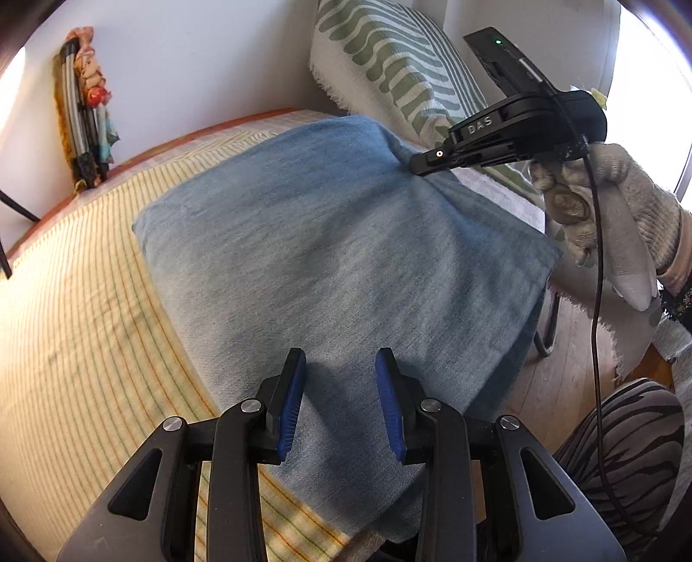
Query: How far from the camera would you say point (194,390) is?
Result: Point (194,390) sits about 124 mm away.
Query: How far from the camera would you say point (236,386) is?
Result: Point (236,386) sits about 108 mm away.
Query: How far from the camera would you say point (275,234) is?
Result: Point (275,234) sits about 156 mm away.
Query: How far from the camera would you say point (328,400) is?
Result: Point (328,400) sits about 109 mm away.
